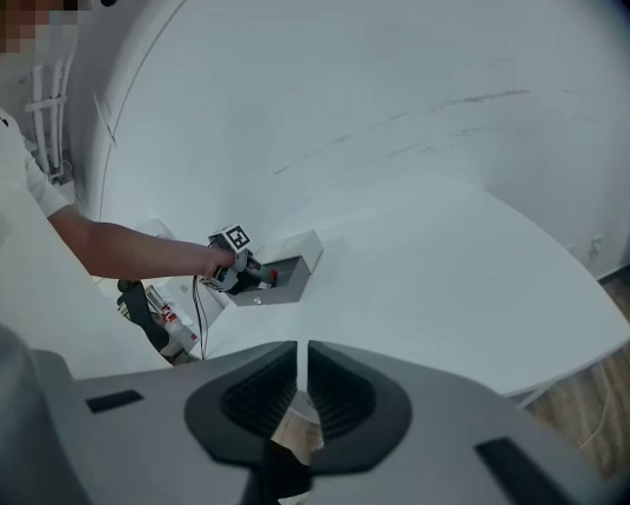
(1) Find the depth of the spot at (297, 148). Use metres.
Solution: 0.576
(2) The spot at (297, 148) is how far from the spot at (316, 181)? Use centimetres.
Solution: 13.5
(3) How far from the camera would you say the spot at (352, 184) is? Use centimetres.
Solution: 59.1
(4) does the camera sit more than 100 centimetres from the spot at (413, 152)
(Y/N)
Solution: N.
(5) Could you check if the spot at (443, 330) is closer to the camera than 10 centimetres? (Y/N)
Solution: N.
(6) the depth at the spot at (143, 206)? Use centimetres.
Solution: 103.6
